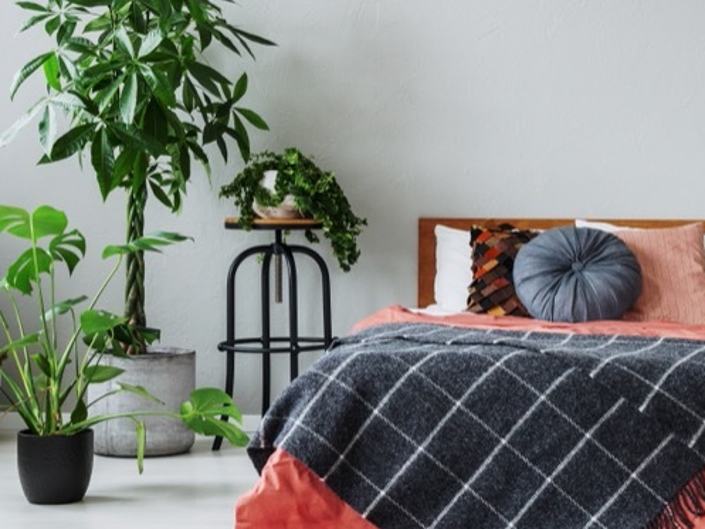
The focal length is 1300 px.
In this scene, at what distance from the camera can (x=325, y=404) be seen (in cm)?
315

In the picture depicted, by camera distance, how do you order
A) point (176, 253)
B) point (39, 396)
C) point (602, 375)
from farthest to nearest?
point (176, 253), point (39, 396), point (602, 375)

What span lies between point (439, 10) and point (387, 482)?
7.66 ft

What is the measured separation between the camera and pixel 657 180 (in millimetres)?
4801

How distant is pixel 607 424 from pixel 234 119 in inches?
88.7

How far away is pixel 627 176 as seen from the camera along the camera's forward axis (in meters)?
4.82

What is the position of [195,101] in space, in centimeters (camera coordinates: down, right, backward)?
(-57, -54, -460)

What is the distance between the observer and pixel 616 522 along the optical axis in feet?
9.83

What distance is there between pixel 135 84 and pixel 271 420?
1.49 metres

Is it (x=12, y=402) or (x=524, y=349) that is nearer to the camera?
(x=524, y=349)

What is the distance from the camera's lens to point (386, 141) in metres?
4.95

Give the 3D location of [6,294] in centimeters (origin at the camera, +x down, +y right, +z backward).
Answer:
(11, -128, -508)

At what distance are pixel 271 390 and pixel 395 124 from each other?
1.11 m

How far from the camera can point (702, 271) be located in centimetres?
441

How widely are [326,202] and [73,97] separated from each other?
2.95 feet

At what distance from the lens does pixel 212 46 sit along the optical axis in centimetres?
501

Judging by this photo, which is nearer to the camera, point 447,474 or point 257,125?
point 447,474

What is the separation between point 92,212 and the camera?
511 cm

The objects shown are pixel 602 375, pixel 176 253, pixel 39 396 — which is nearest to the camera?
pixel 602 375

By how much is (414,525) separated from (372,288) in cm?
195

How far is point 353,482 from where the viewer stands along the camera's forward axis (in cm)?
314

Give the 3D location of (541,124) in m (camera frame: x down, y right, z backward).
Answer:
(-0.53, 0.71, -4.86)

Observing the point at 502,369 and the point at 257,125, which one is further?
the point at 257,125
